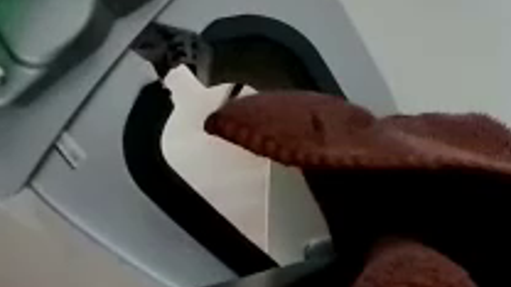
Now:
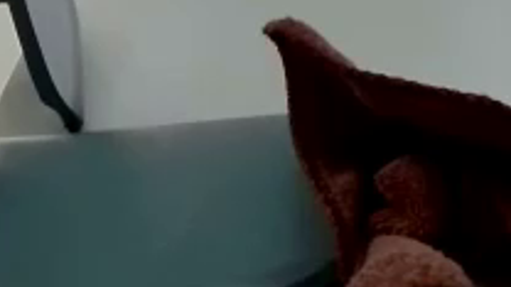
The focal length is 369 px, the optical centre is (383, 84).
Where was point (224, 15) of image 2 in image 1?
[493, 47]
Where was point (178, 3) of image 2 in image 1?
[434, 44]
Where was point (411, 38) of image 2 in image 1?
out of view
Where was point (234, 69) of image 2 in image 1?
out of view
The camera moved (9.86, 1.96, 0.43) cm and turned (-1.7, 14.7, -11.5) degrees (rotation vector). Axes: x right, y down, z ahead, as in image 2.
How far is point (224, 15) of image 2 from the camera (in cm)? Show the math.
Match in image 1: (493, 47)
Lens distortion: too large to triangulate
Depth ≈ 19.3 cm
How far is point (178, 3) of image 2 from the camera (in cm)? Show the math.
Match in image 1: (434, 44)
Lens distortion: too large to triangulate
Depth ≈ 19.4 cm
